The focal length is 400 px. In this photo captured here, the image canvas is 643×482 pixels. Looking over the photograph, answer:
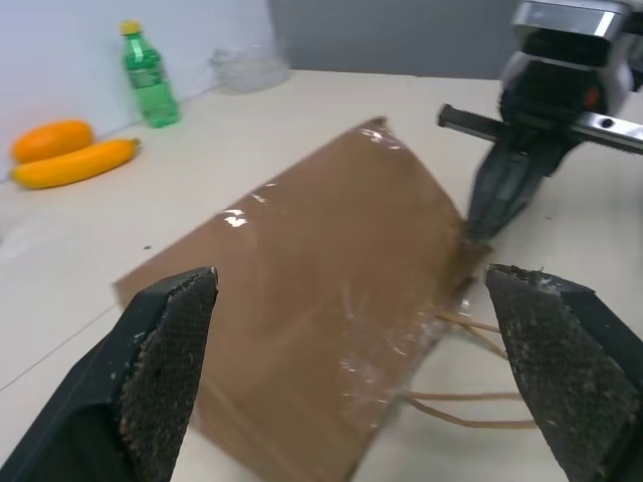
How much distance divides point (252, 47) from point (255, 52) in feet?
0.05

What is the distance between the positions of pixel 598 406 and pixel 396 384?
0.17m

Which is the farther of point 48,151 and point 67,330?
point 48,151

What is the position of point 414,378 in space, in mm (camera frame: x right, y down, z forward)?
(53, 78, 226)

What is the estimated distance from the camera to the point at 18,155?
559 mm

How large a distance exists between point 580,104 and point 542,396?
7.01 inches

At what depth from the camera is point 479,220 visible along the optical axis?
0.23 metres

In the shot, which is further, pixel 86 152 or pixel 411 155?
pixel 86 152

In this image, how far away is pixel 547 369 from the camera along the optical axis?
0.251 feet

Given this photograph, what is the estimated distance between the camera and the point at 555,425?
0.243ft

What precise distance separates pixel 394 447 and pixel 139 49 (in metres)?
0.66

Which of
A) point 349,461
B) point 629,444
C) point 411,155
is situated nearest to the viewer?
point 629,444

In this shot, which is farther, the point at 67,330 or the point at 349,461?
the point at 67,330

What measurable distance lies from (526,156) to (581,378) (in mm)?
182

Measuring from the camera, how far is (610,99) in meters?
0.21

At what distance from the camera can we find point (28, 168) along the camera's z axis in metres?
0.52

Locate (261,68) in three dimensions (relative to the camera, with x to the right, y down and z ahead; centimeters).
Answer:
(-11.2, -32.7, 75.0)

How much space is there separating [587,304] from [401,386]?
165 mm

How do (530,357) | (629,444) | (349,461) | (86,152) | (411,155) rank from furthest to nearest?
(86,152)
(411,155)
(349,461)
(530,357)
(629,444)

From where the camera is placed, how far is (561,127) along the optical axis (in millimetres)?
208

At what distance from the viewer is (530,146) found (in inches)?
8.64

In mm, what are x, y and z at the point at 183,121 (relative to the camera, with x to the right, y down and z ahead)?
(-238, -208, 685)

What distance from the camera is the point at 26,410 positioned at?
0.820 feet
